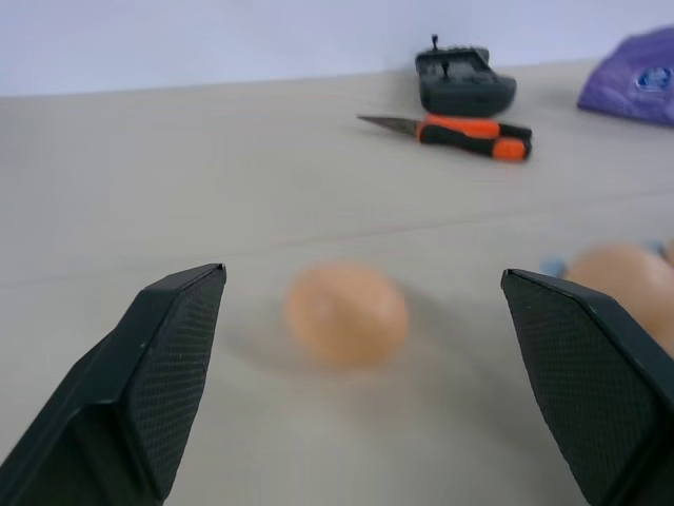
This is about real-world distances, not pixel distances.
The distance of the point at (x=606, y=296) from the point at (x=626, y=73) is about 0.473 metres.
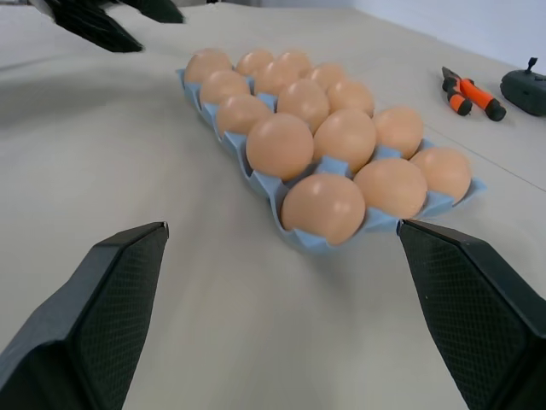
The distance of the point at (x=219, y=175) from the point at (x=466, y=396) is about 0.203 metres.
